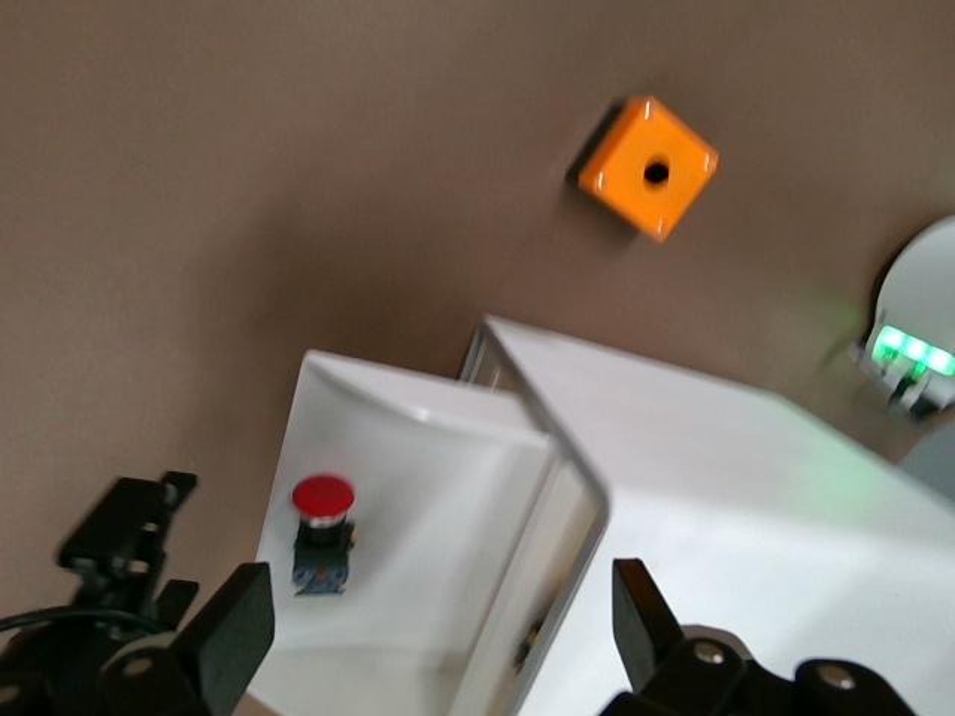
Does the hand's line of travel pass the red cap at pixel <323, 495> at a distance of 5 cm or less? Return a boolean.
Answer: false
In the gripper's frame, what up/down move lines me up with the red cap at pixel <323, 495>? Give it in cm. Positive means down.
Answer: 5.1
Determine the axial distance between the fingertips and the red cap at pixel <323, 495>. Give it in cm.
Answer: 20.3
